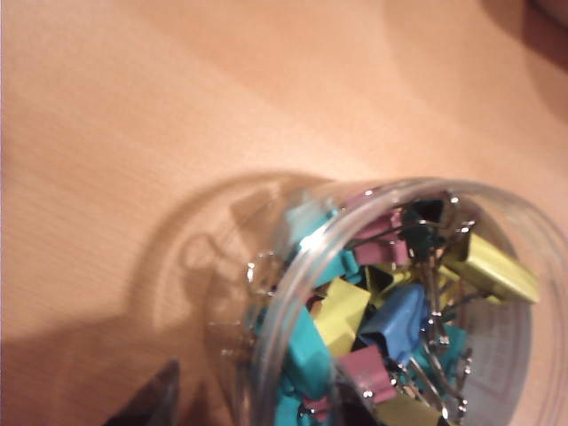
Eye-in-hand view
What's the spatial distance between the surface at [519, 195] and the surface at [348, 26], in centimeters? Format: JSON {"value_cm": 11.0}
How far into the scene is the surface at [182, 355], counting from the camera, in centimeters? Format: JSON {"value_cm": 13.5}
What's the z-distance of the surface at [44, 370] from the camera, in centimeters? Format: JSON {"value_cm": 12.1}
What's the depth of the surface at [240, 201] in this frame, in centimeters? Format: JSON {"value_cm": 14.0}
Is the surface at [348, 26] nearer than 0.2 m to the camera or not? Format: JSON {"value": true}
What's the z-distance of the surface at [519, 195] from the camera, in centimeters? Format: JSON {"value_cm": 18.6}
